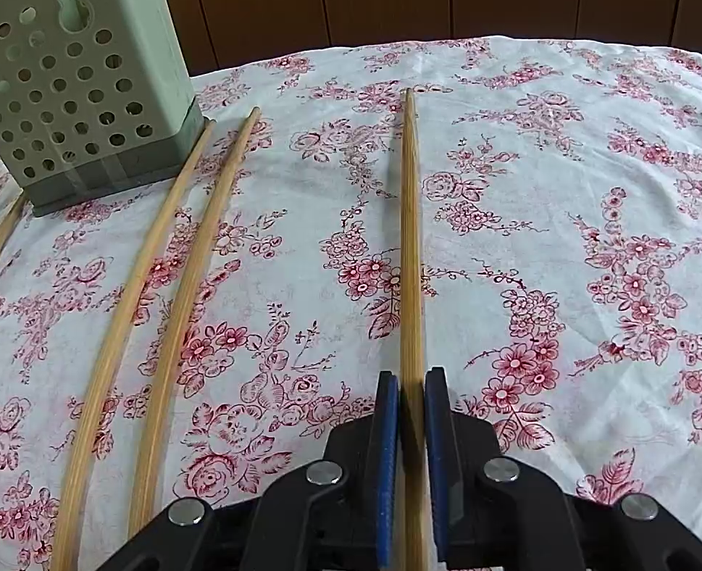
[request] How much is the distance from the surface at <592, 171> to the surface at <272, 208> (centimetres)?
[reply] 15.0
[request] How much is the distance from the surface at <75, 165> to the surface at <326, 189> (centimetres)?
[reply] 15.2
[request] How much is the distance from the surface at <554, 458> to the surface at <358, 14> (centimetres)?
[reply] 134.9
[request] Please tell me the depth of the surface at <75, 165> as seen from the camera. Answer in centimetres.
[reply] 21.6
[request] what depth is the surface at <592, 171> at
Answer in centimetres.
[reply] 18.3
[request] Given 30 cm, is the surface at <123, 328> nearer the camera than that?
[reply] yes
